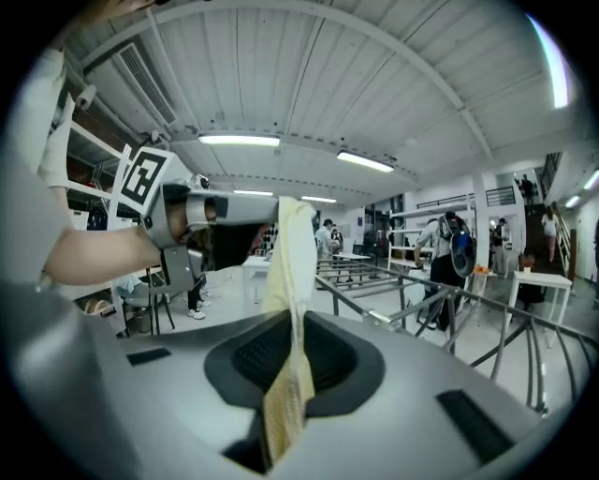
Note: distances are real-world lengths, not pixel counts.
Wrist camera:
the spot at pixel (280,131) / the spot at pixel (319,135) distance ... 2.2 ft
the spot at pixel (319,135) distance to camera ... 6.8 ft
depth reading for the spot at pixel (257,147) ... 8.0 ft
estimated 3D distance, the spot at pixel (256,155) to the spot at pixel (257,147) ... 0.9 ft
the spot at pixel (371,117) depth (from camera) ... 5.0 ft
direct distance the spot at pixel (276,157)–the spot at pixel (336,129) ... 4.8 ft
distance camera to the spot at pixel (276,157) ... 9.3 ft
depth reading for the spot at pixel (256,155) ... 8.9 ft
